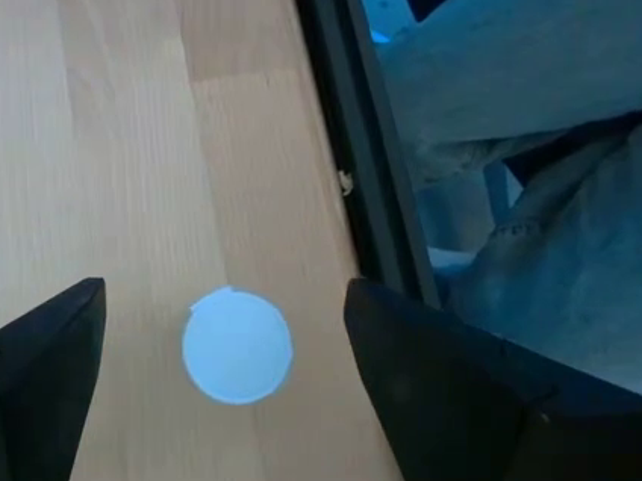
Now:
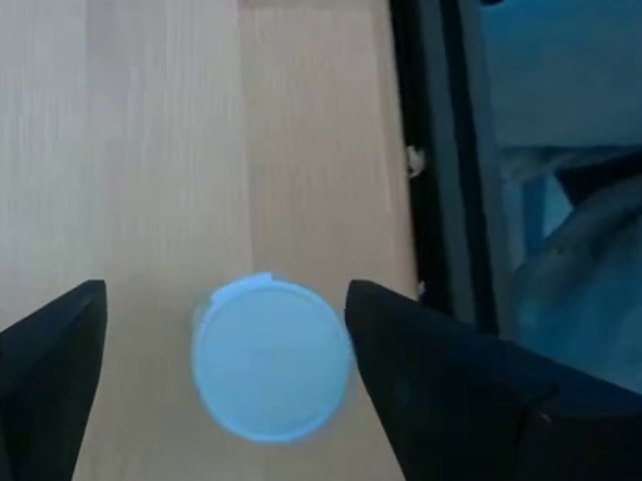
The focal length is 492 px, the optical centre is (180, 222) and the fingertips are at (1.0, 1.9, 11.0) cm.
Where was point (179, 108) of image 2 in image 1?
[152, 165]
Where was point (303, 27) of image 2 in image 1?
[242, 90]
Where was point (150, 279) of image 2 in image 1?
[144, 300]
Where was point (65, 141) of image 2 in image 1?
[65, 202]
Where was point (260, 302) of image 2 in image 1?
[225, 308]
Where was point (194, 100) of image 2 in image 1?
[163, 157]
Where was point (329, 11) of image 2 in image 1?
[261, 74]
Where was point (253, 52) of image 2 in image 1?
[205, 114]
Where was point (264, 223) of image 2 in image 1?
[230, 247]
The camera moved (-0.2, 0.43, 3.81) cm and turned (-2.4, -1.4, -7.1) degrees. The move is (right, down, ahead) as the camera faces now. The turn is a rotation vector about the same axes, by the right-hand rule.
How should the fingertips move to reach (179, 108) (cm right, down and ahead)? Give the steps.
Same point in image 1: (152, 165)
Lens distortion: small
Without the rotation = (152, 165) rotated by (2.4, 1.4, 7.1) degrees = (172, 142)
Shift in y = 142 − 108 = 34 px
Pixels from centre = 142 − 222 = -80 px
Depth = (focal length × move down − pixels from centre × move ahead) ÷ shift = (492 × 0.43 − (-80) × 3.81) ÷ 34 = (211.56 − (-304.8)) ÷ 34 = 516.36 ÷ 34 = 15.2 cm
Right of the camera = (x − centre x) × depth ÷ focal length = (179 − 180) × 15.2 ÷ 492 = 0.0 cm
Down from the camera = (y − centre y) × depth ÷ focal length = (108 − 222) × 15.2 ÷ 492 = -3.5 cm
Offset = (right, down, depth) − fingertips = (0.0, -3.5, 15.2) − (1.0, 1.9, 11.0) = (-1.0, -5.4, 4.2) cm
Between the fingers? no
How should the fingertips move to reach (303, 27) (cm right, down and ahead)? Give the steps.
Same point in image 1: (242, 90)
Lens distortion: small
Without the rotation = (242, 90) rotated by (2.4, 1.4, 7.1) degrees = (272, 77)
Shift in y = 77 − 27 = 50 px
Pixels from centre = 77 − 222 = -145 px
Depth = (focal length × move down − pixels from centre × move ahead) ÷ shift = (492 × 0.43 − (-145) × 3.81) ÷ 50 = (211.56 − (-552.45)) ÷ 50 = 764.01 ÷ 50 = 15.3 cm
Right of the camera = (x − centre x) × depth ÷ focal length = (303 − 180) × 15.3 ÷ 492 = 3.8 cm
Down from the camera = (y − centre y) × depth ÷ focal length = (27 − 222) × 15.3 ÷ 492 = -6.1 cm
Offset = (right, down, depth) − fingertips = (3.8, -6.1, 15.3) − (1.0, 1.9, 11.0) = (2.8, -8.0, 4.3) cm
Between the fingers? no
